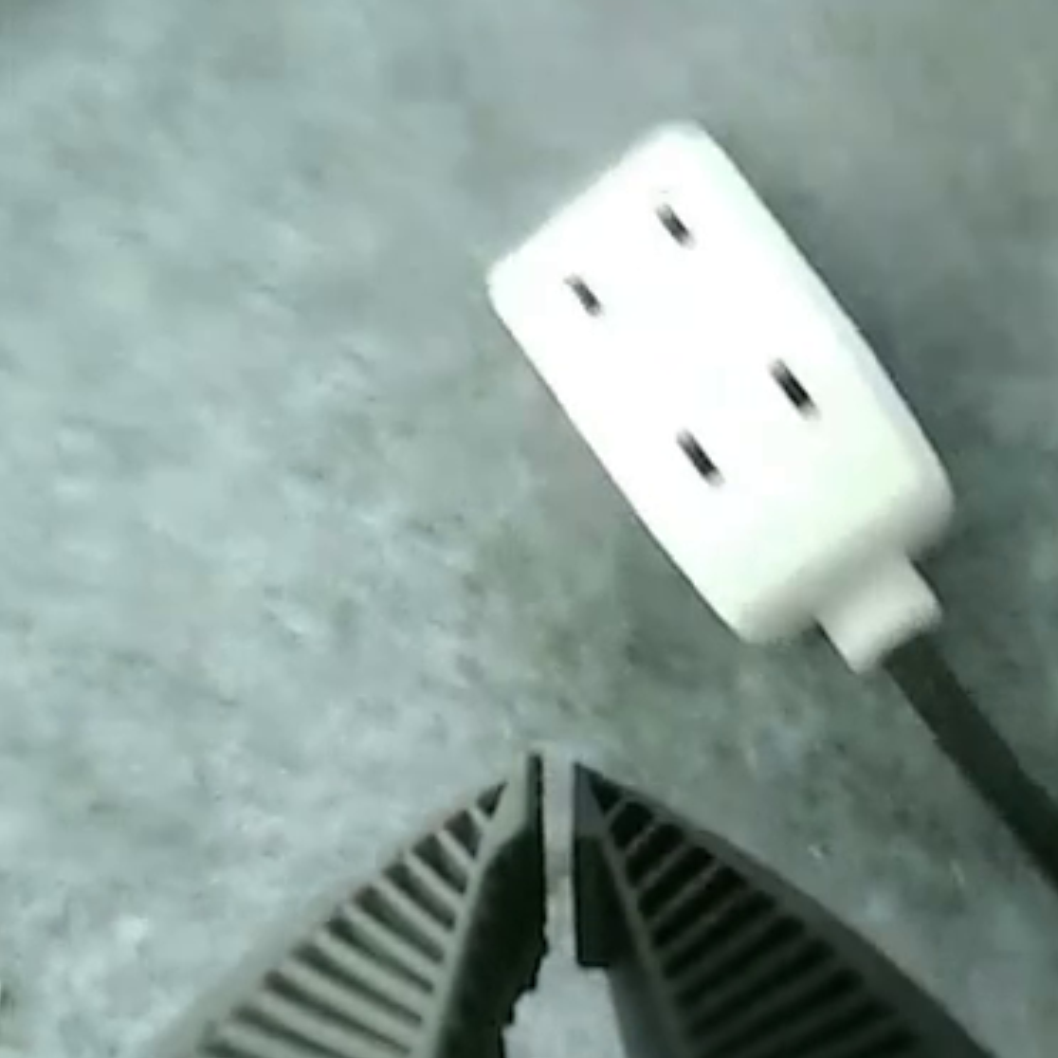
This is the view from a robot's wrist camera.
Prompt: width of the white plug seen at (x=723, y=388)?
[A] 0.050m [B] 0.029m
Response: [B] 0.029m

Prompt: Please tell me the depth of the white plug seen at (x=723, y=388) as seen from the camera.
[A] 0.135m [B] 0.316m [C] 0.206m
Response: [A] 0.135m

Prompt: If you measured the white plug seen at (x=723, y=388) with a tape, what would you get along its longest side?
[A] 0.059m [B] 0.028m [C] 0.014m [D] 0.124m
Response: [A] 0.059m

